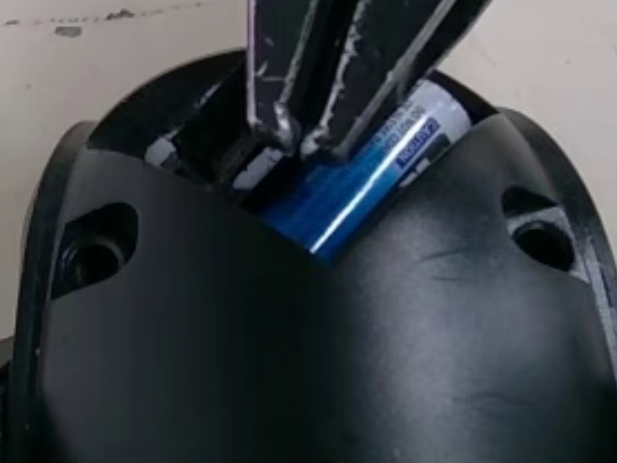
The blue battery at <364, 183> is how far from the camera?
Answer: 83 millimetres
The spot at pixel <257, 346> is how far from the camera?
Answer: 74 millimetres
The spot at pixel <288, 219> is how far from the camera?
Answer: 79 millimetres
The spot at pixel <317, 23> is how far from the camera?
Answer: 69 millimetres
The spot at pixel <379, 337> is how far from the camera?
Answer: 75 millimetres
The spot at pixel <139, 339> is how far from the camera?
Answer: 74 millimetres
